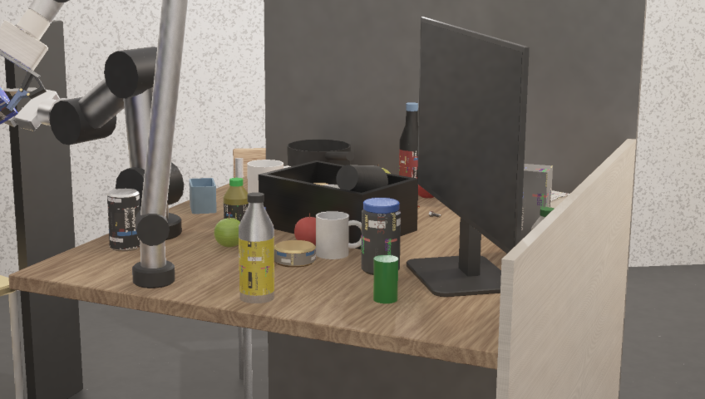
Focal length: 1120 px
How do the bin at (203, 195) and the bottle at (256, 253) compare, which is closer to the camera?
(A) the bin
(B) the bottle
(B)
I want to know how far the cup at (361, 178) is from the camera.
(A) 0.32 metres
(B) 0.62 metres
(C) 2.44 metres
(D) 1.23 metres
(C)
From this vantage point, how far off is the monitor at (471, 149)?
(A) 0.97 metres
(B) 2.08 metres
(B)
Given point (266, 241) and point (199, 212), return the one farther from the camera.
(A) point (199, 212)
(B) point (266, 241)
(A)
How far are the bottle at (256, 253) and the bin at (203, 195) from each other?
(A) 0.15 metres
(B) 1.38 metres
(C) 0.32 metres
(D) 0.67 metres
(D)
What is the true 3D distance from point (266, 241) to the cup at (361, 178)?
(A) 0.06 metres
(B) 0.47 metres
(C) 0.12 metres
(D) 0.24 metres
(B)
